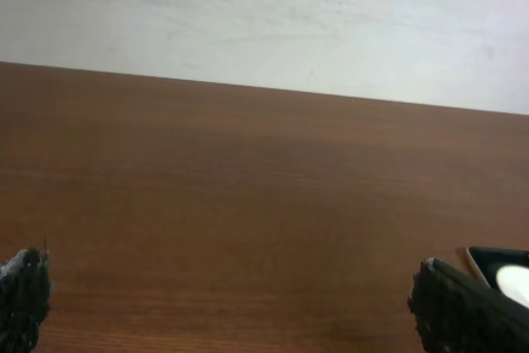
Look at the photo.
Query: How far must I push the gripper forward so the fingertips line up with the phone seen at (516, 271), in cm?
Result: Estimated 18.0 cm.
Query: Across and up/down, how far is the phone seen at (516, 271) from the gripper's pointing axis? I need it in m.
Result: Shift 0.240 m to the right and 0.179 m down.
